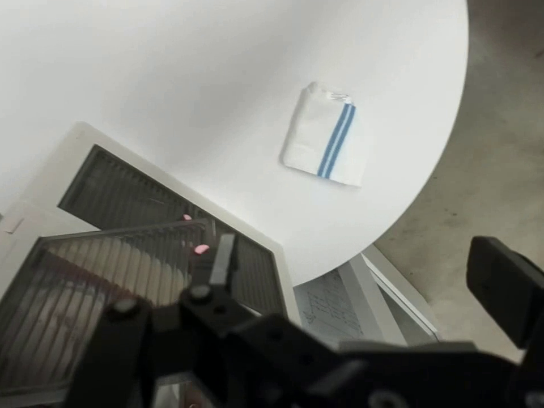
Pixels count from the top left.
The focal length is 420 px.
From this vantage point, how far off is the spot at pixel (0, 185)?
76.2 cm
Give me the range from the camera to the spot at pixel (203, 297).
11.4 cm
I want to know how far the spot at pixel (468, 335) is from the camera.
215.9 cm
Which is farther out, the spot at pixel (157, 377) or the spot at pixel (259, 65)?
the spot at pixel (259, 65)
what depth is the spot at pixel (260, 89) at
71.9 cm
